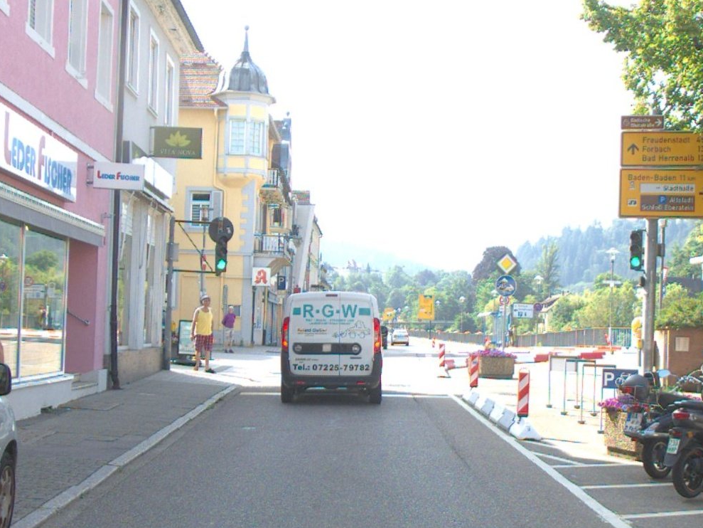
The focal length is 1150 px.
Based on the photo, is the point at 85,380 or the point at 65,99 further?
the point at 85,380

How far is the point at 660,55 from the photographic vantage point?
75.1ft

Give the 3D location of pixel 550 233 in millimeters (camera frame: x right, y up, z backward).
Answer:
(5690, 829, -32991)

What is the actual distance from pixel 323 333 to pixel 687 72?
36.8 ft

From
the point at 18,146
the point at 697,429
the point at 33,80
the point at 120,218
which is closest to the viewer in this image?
the point at 697,429

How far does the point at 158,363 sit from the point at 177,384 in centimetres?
326

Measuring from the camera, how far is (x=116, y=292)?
20411 mm

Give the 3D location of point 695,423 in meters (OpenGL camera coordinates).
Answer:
(3.00, -1.32, -9.99)

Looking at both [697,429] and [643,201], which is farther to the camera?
[643,201]

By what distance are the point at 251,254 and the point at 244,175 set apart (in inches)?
135

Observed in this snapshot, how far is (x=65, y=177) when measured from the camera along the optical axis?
1629 cm

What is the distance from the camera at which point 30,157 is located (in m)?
14.6

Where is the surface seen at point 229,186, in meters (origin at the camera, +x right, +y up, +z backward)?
(-5.59, 3.38, -52.60)

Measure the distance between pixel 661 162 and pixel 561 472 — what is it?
16.6 m

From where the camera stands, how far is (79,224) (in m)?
17.5

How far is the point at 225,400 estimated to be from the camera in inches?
791

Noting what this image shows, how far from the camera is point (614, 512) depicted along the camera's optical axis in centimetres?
900

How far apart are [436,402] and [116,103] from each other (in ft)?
24.9

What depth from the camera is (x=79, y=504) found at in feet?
30.1

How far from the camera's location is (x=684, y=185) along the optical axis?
26424mm

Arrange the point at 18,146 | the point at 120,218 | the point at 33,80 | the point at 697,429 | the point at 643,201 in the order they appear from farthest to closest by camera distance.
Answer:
1. the point at 643,201
2. the point at 120,218
3. the point at 33,80
4. the point at 18,146
5. the point at 697,429

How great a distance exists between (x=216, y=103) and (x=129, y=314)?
30.5 metres

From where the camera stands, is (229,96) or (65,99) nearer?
(65,99)
